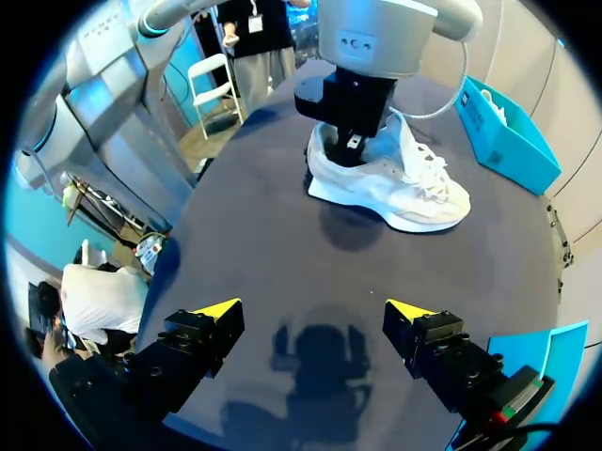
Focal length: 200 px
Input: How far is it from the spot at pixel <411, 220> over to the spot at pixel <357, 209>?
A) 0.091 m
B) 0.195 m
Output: A)
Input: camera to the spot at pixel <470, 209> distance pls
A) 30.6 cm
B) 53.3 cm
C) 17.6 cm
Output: A)
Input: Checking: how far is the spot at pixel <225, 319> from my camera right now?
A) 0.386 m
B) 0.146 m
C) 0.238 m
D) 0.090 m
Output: D)
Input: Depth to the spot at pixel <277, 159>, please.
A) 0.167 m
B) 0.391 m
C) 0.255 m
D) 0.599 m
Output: B)
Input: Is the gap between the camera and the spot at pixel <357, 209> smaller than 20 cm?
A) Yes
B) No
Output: B)
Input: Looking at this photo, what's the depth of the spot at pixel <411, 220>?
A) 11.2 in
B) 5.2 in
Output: A)
